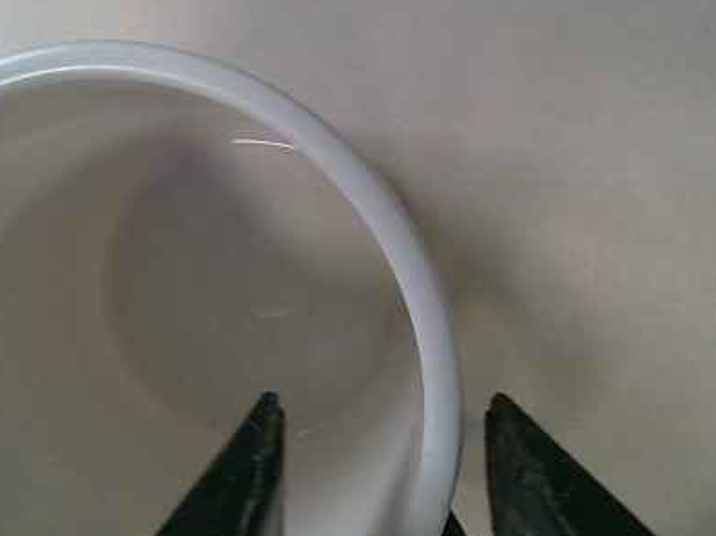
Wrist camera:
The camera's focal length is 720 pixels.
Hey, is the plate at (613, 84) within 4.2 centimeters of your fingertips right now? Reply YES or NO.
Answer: NO
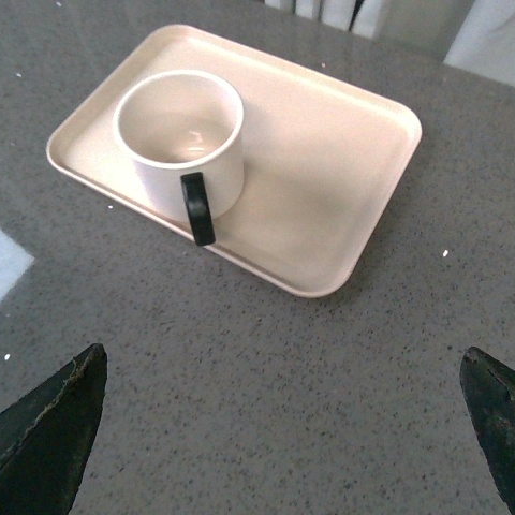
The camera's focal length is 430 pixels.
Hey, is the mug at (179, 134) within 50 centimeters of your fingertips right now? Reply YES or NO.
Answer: YES
